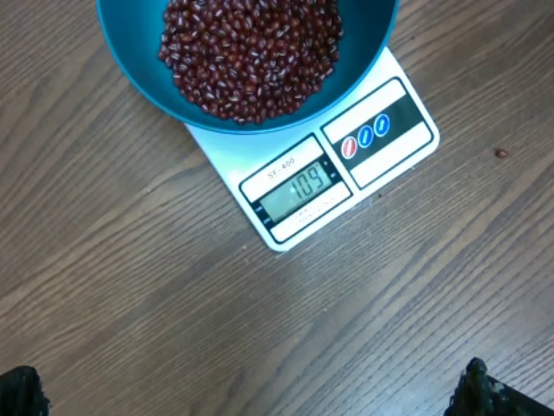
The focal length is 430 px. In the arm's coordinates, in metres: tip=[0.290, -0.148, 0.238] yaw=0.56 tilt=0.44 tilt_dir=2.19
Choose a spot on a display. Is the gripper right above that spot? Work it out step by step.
Display: pixel (309, 183)
Where the gripper would land: (263, 278)
Error right in the image ≈ 0.034 m
Error up in the image ≈ 0.073 m
Image right, in the arm's axes = (cos(yaw), sin(yaw)) = (cos(0.56), sin(0.56)) = (0.847, 0.531)
Image up, in the arm's axes = (-sin(yaw), cos(yaw)) = (-0.531, 0.847)
Move = error right · image right + error up · image up = 0.034 · (0.847, 0.531) + 0.073 · (-0.531, 0.847) = (-0.010, 0.080) m
Target = tip + move = (0.290, -0.148) + (-0.010, 0.080) = (0.280, -0.068) m
Distance to move = √((-0.010)² + 0.080²) = 0.081 m
Lined up (within 0.02 m)? 0.081 ≥ 0.02, so no
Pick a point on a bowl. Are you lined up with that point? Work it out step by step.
Bowl: pixel (126, 25)
Where the gripper would land: (263, 278)
Error right in the image ≈ -0.083 m
Error up in the image ≈ 0.159 m
Image right, in the arm's axes = (cos(yaw), sin(yaw)) = (cos(0.56), sin(0.56)) = (0.847, 0.531)
Image up, in the arm's axes = (-sin(yaw), cos(yaw)) = (-0.531, 0.847)
Move = error right · image right + error up · image up = -0.083 · (0.847, 0.531) + 0.159 · (-0.531, 0.847) = (-0.155, 0.091) m
Target = tip + move = (0.290, -0.148) + (-0.155, 0.091) = (0.135, -0.057) m
Distance to move = √((-0.155)² + 0.091²) = 0.180 m
Lined up (within 0.02 m)? 0.180 ≥ 0.02, so no
